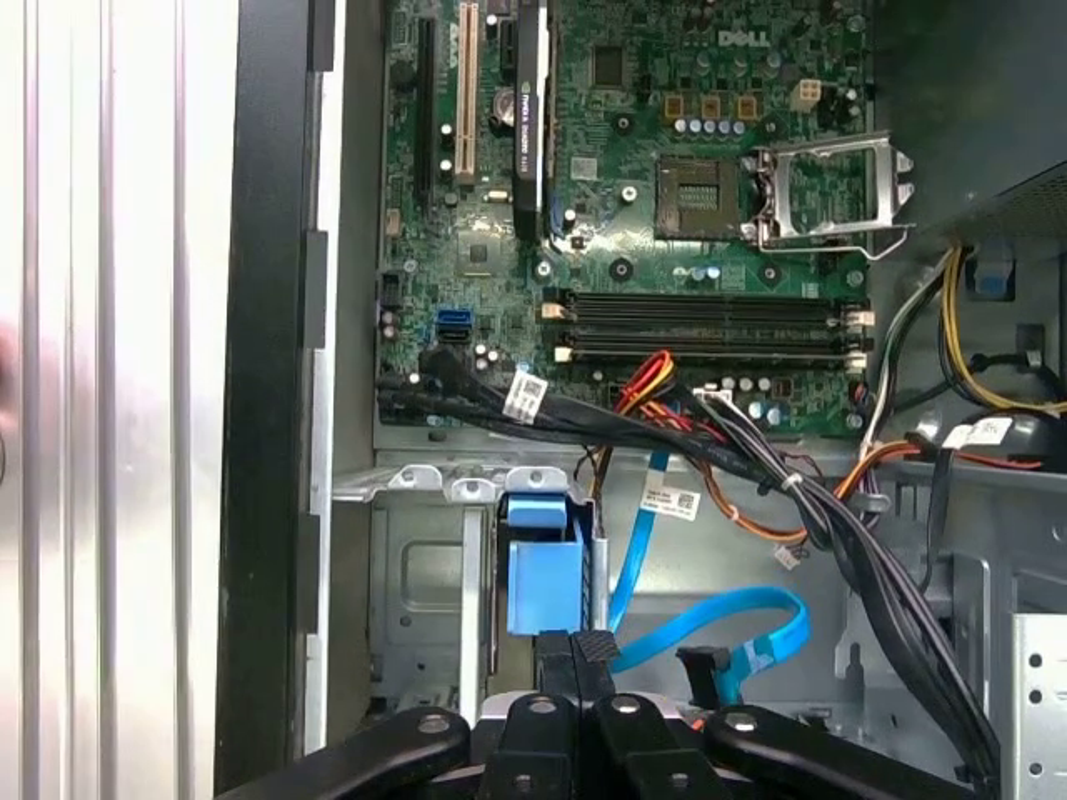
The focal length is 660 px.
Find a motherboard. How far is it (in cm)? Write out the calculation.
Location: (579, 145)
Opposite edges: (382, 219), (861, 219)
Size in the image = 861 - 382 = 479 px
Physical size ≈ 24.0 cm
Depth = focal length × physical size / size in the image = 660 × 24.0 / 479 = 33.1 cm
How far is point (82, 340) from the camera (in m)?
0.345
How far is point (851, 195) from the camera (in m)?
0.332
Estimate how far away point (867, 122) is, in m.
0.334
